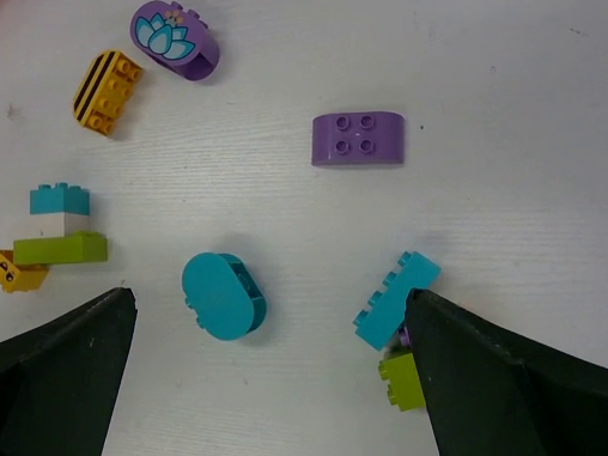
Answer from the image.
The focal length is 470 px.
### What gripper opening do I need for the purple brick at pixel (365, 138) (millimeters)? A rough figure will do.
33

### Give the true size of the purple brick at pixel (365, 138) along its longest axis. Use millimeters. A rough figure will do.
59

### Estimate the camera's range to the green brick at pixel (81, 247). Use millimeters. A rough figure will do.
347

### Is the width of the teal oval lego above 18mm? True or false?
true

### How far into the scene is the teal oval lego, counting from the camera (millimeters)? A rough figure will do.
314

### What's the camera depth reading for the purple brick at pixel (365, 138) (millimeters)? A rough figure will do.
306

